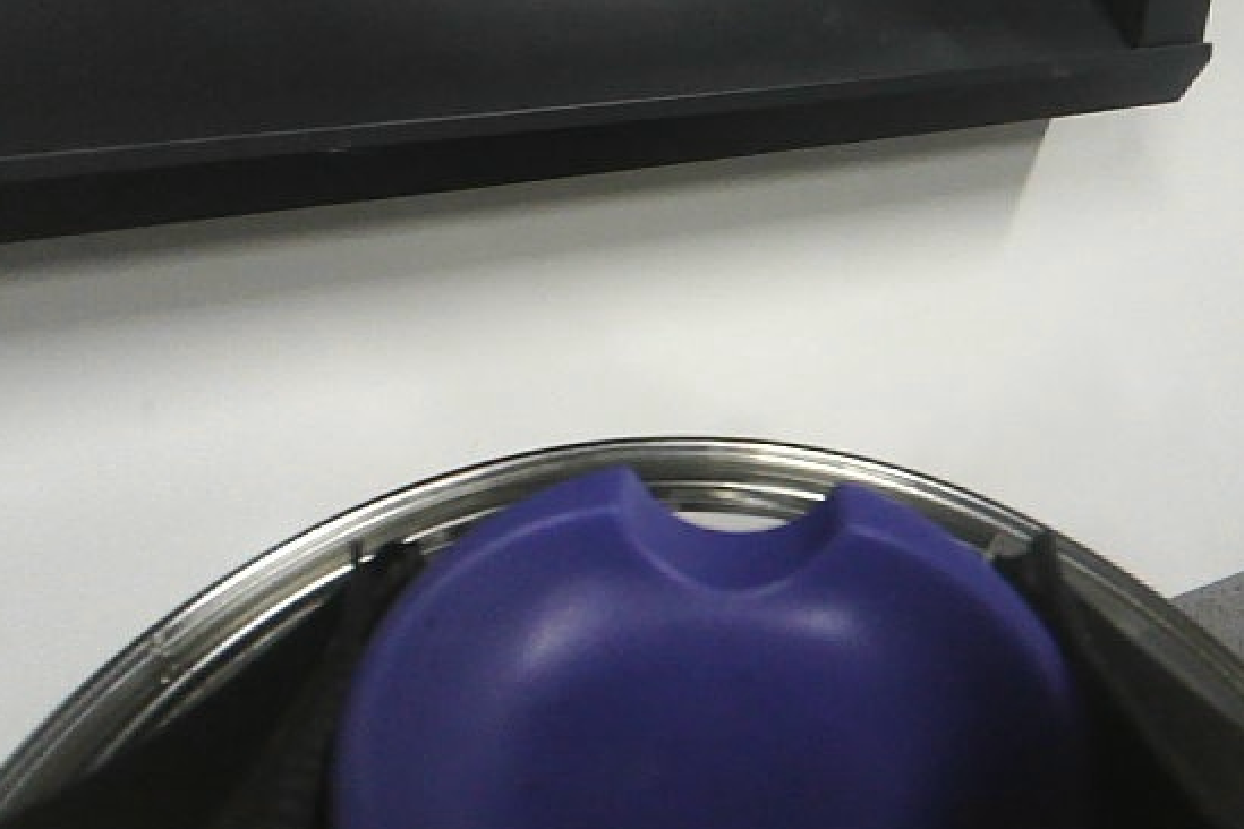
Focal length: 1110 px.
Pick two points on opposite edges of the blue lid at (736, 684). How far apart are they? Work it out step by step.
Actual size ~ 5.0 cm
Opposite edges: (356, 684), (1070, 684)
Size in the image = 1070 - 356 = 714 px
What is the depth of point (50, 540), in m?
0.35
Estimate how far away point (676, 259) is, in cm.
41.5
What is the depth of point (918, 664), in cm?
8.8
